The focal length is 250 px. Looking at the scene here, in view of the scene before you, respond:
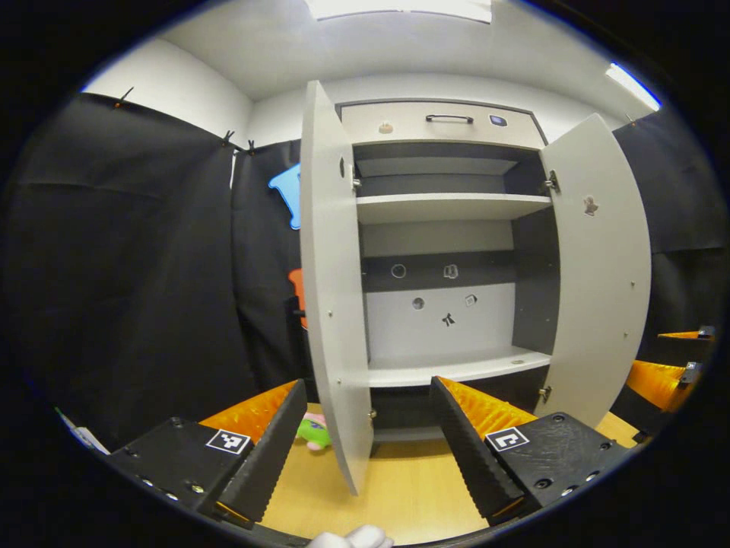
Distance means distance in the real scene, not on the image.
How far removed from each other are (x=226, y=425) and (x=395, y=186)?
0.70 m

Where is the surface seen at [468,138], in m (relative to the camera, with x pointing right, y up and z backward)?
(0.209, 0.318, -0.395)

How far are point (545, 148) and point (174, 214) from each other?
1.09 meters

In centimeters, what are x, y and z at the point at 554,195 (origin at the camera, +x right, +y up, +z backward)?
(40.9, 19.7, -38.4)

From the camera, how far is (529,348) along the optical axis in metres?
0.55

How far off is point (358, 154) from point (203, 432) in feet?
1.84

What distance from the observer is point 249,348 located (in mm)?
898

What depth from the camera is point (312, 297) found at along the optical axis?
224mm

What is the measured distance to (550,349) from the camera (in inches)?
17.27

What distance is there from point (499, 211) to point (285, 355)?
94.3 cm

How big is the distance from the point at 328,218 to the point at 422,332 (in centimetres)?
54.6

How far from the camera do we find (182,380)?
0.60 metres

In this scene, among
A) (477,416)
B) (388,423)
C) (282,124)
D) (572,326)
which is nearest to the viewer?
(477,416)

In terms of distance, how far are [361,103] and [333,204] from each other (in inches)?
14.24

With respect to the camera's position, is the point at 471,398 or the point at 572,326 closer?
the point at 471,398

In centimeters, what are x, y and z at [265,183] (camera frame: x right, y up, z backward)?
(-41.6, 43.3, -89.7)

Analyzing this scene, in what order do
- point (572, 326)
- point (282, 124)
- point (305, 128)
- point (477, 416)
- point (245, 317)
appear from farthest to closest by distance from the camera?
1. point (282, 124)
2. point (245, 317)
3. point (572, 326)
4. point (305, 128)
5. point (477, 416)

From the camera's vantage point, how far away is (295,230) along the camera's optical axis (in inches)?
35.54

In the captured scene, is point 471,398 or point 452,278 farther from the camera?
point 452,278

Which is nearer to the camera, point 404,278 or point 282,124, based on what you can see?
point 404,278

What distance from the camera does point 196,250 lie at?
72.6 centimetres

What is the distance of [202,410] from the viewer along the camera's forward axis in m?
0.64

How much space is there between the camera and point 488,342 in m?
0.67
